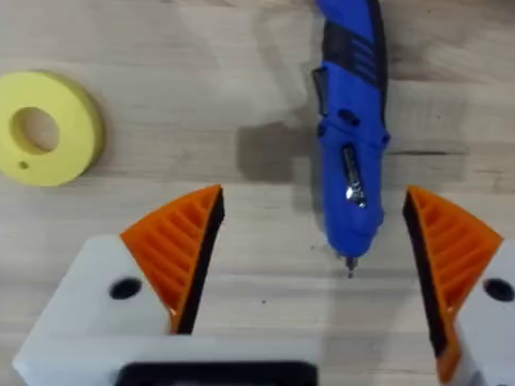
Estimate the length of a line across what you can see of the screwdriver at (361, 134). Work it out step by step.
Physical span ≈ 5.4 cm
Edge pixels: (318, 135), (387, 134)
Apparent span = √((387 − 318)² + (135 − 134)²) = 69 px
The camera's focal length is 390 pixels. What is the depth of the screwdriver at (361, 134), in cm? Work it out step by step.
Depth = focal length × physical span ÷ apparent span = 390 × 5.4 ÷ 69 = 30.5 cm
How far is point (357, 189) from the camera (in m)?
0.304
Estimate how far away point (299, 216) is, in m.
0.353
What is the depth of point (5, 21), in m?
0.302
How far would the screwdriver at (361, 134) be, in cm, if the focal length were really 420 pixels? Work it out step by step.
Depth = focal length × physical span ÷ apparent span = 420 × 5.4 ÷ 69 = 32.9 cm
